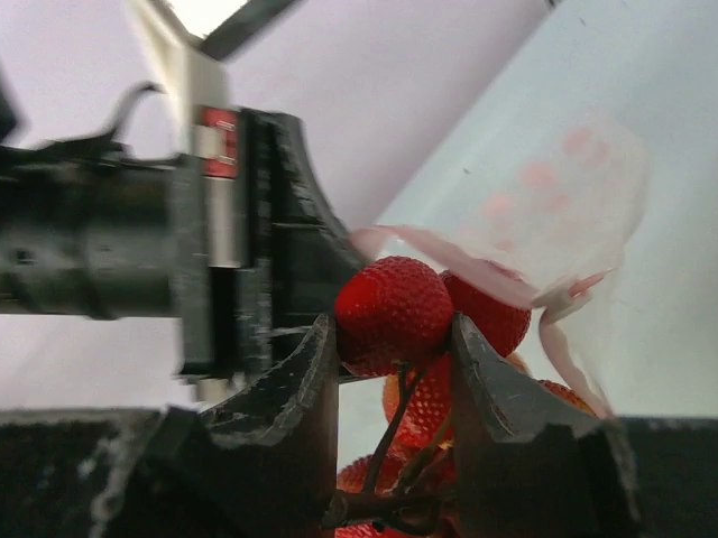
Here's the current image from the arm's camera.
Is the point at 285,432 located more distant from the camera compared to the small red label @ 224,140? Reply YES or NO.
NO
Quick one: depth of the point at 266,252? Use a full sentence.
The camera sees the point at 266,252 at a depth of 169 millimeters.
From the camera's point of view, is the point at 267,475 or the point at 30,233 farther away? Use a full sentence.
Of the point at 30,233 and the point at 267,475, the one farther from the camera is the point at 30,233.
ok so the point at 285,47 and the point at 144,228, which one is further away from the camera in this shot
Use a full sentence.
From the camera's viewpoint, the farther of the point at 285,47 and the point at 144,228 is the point at 285,47.
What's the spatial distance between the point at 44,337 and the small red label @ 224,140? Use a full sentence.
Measured point to point, the point at 44,337 and the small red label @ 224,140 are 596 millimeters apart.
